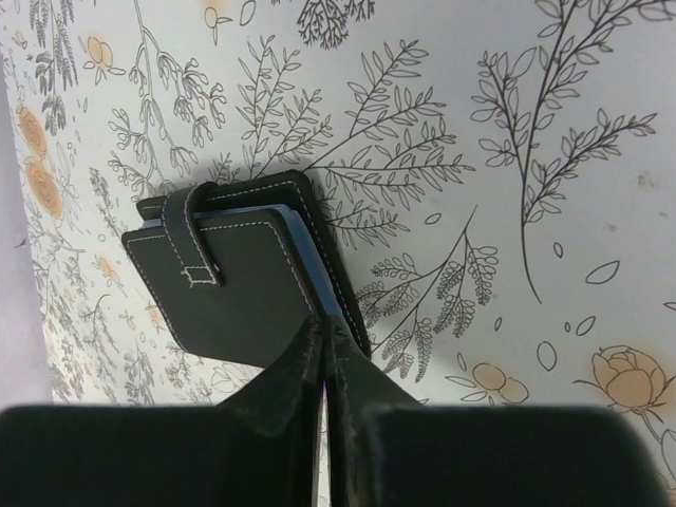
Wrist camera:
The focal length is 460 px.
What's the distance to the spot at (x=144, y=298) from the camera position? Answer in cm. 26.9cm
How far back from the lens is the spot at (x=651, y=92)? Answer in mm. 91mm
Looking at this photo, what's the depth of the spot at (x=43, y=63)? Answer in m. 0.221m
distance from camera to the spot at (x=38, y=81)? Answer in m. 0.231m
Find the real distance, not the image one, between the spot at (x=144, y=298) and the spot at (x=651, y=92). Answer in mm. 258mm
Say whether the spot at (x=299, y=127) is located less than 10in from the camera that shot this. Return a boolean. true
